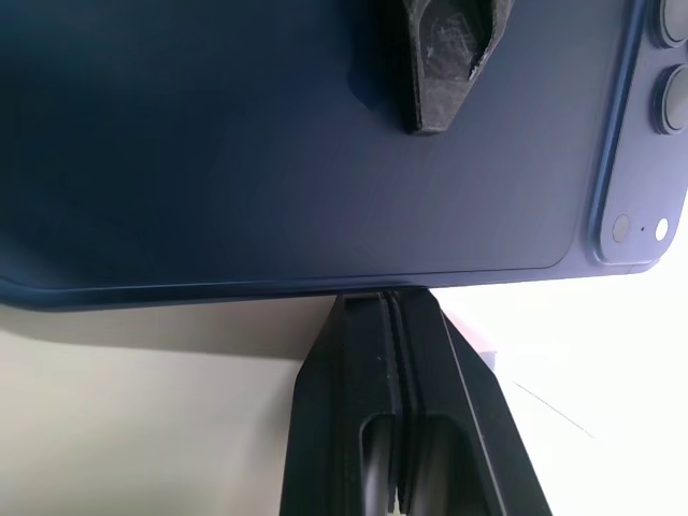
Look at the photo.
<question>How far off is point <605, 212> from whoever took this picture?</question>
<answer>122 mm</answer>
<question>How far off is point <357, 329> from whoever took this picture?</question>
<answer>70 mm</answer>
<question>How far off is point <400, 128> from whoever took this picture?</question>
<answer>77 mm</answer>
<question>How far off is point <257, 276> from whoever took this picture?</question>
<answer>74 mm</answer>
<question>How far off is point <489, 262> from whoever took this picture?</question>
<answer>100 mm</answer>
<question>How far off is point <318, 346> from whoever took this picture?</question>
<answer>70 mm</answer>
